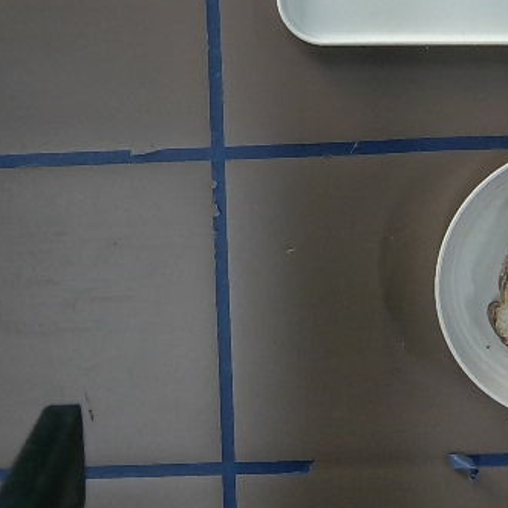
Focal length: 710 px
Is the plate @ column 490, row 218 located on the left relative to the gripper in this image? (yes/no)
No.
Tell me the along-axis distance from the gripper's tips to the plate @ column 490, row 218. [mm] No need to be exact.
About 352mm.
